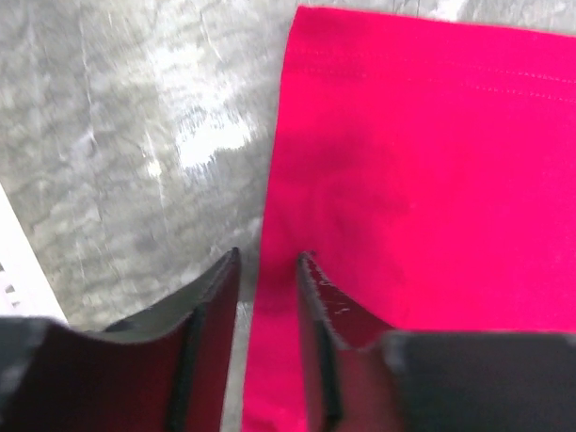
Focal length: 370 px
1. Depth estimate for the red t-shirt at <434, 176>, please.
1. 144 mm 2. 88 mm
1
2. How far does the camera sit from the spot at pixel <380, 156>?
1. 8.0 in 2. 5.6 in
2
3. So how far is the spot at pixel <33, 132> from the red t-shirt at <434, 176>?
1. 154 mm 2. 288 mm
1
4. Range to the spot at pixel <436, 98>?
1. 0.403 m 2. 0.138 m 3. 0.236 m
2
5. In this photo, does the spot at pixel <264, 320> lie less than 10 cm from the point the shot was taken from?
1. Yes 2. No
2
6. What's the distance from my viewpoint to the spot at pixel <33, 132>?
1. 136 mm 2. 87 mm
1
